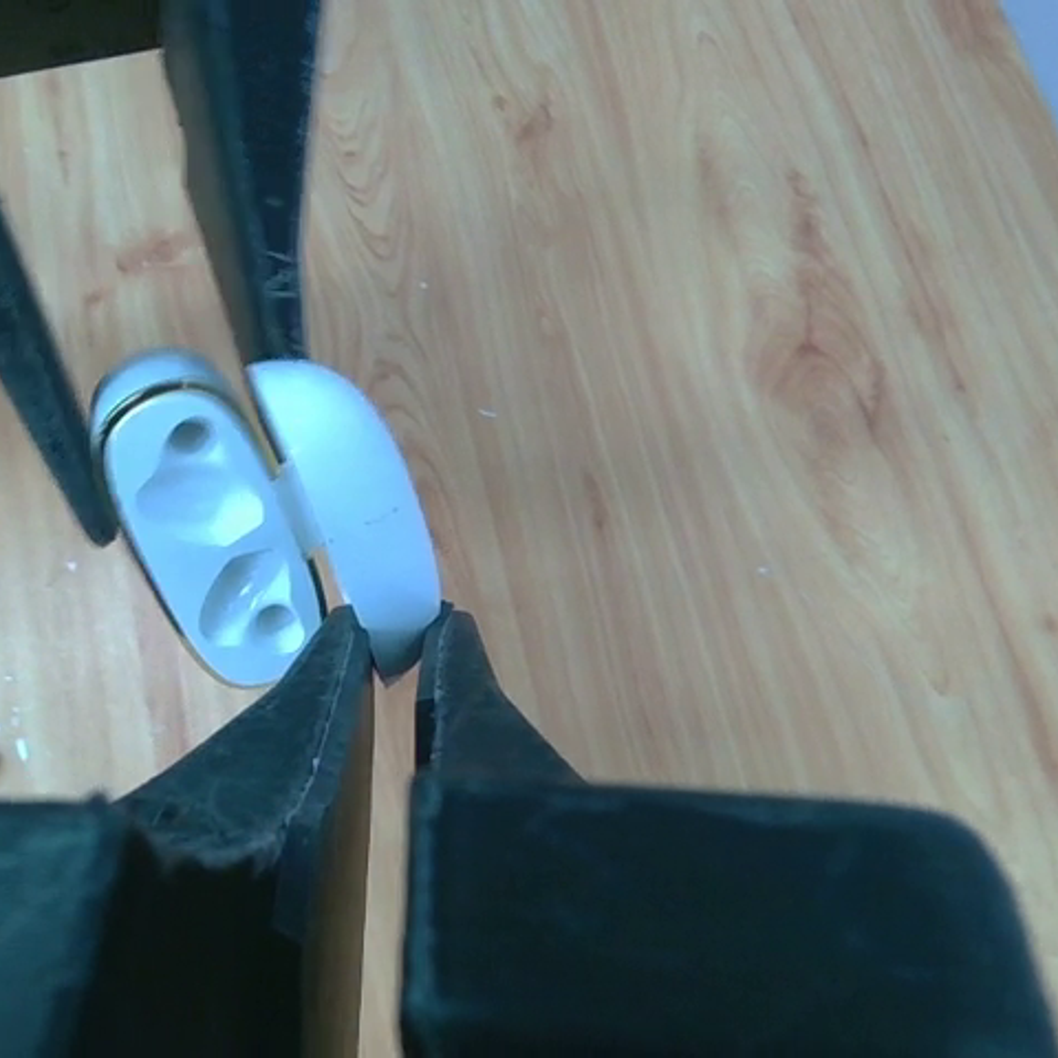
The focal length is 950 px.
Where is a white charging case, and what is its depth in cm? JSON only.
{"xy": [236, 508], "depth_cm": 13.0}
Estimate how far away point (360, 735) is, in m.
0.10
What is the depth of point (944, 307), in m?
0.41
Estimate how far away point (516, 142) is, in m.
0.43
